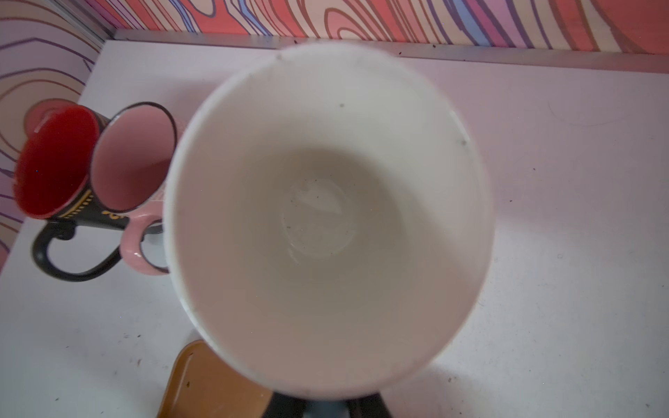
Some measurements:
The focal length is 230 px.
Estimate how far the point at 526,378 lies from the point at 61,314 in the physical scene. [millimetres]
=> approx. 540 mm
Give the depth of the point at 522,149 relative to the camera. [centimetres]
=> approx. 22.7 cm
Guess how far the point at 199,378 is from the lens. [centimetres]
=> approx. 25.3 cm
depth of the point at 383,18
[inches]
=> approx. 11.2 in
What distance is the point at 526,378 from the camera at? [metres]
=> approx. 0.191 m
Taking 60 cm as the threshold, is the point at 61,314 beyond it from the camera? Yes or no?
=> no
